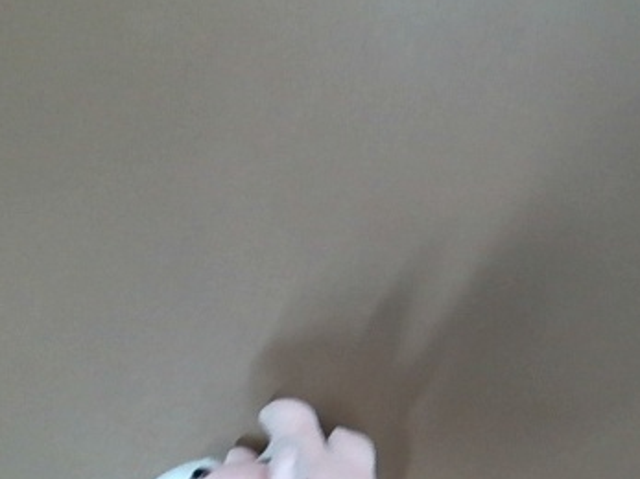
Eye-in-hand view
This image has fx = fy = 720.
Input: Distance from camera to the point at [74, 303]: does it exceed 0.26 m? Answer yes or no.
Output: yes
